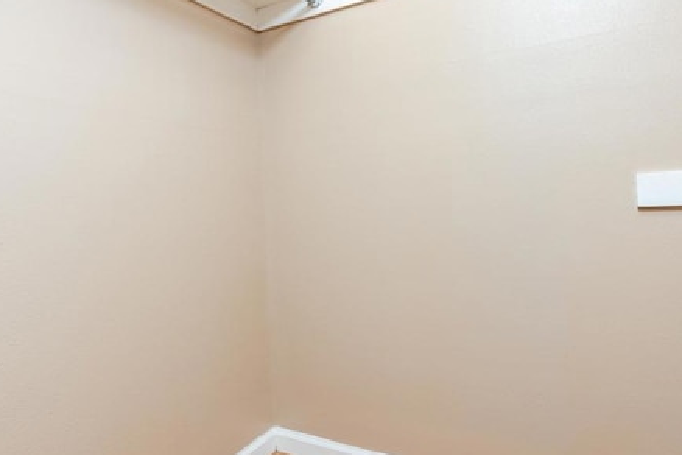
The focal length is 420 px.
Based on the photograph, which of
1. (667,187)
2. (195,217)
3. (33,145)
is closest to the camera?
(33,145)

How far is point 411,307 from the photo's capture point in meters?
1.73

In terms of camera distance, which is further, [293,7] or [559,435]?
[293,7]

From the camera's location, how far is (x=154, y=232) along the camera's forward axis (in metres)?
1.47

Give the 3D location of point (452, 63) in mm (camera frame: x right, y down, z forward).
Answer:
(423, -631, 1577)

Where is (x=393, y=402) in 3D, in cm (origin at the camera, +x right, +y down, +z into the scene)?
(21, 71, 180)

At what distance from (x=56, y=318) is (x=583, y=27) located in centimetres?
186

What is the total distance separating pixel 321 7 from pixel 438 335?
147cm

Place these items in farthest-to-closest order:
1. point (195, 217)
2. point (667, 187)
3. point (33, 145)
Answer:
point (195, 217)
point (667, 187)
point (33, 145)

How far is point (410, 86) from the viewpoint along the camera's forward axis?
1.66 m

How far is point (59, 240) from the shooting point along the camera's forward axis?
3.90 feet

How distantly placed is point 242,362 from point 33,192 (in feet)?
3.58

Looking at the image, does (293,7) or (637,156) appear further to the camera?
(293,7)

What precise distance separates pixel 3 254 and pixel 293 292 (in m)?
1.14

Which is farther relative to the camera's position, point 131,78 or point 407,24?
point 407,24

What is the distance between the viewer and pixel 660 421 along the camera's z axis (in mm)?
1401

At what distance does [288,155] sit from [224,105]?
1.19 feet

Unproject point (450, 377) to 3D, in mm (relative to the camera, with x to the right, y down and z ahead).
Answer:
(417, 566, 1688)

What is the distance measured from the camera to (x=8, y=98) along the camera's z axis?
107cm

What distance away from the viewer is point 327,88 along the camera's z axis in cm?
183

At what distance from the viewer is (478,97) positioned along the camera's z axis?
1.55 metres

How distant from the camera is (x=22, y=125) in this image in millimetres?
1097

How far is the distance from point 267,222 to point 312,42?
33.8 inches
